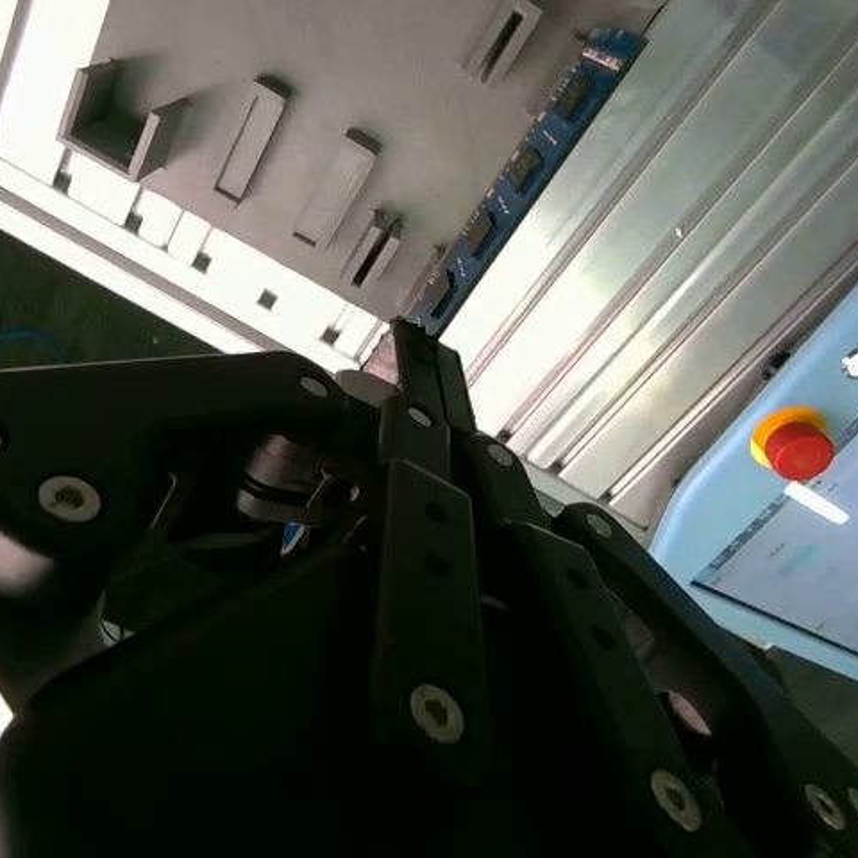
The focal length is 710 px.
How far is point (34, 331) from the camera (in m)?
1.280
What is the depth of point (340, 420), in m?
0.116
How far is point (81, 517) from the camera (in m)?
0.073
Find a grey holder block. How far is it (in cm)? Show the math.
Pixel: (95, 129)
Opposite edges: (69, 92), (171, 144)
Apparent span = sqrt((171 - 69)**2 + (144 - 92)**2) = 114 px
Real span ~ 4.7 cm
Depth = focal length * real span / apparent span = 710 * 4.7 / 114 = 29.3 cm
